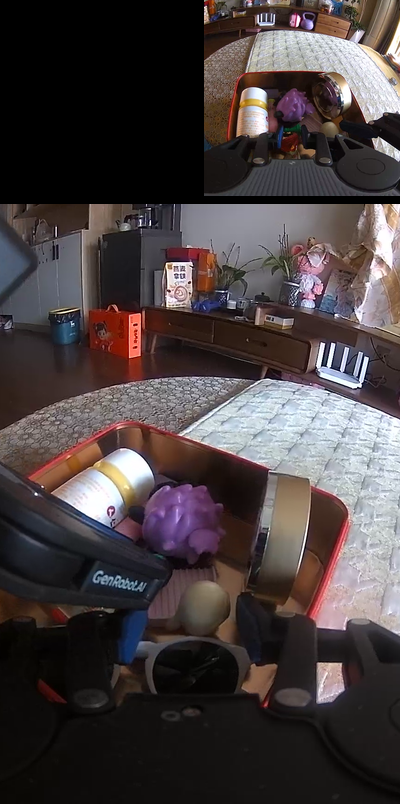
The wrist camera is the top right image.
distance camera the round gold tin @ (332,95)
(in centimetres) About 15.6 cm from the camera.
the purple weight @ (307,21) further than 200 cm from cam nope
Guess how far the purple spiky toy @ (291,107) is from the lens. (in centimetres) Roughly 15.3 cm from the viewpoint.
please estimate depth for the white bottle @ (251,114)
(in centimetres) I'd say 13.0 cm.
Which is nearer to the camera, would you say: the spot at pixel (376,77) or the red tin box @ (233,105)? the red tin box @ (233,105)
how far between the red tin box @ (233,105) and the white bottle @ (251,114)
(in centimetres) Around 2.8 cm.
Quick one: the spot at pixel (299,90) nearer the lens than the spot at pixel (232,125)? nope
